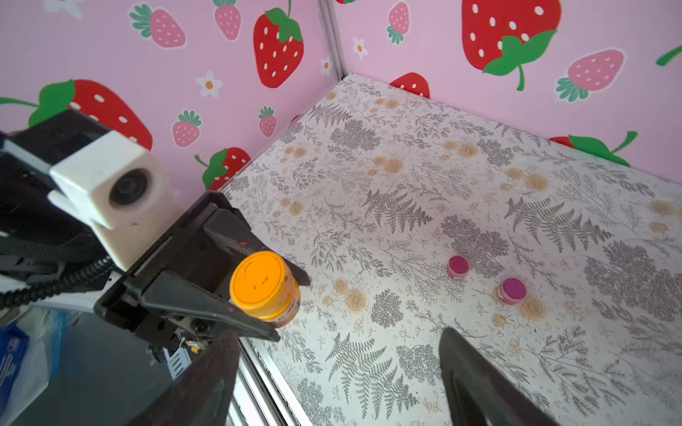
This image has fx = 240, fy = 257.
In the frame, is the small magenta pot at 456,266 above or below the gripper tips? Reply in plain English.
In the frame, the small magenta pot at 456,266 is above the gripper tips.
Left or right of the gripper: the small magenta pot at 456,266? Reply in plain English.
It's right for the small magenta pot at 456,266.
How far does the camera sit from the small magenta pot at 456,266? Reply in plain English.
Roughly 0.420 meters from the viewpoint.
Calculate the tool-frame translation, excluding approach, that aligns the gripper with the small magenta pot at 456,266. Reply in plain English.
Move the gripper 0.208 meters right and 0.183 meters down.
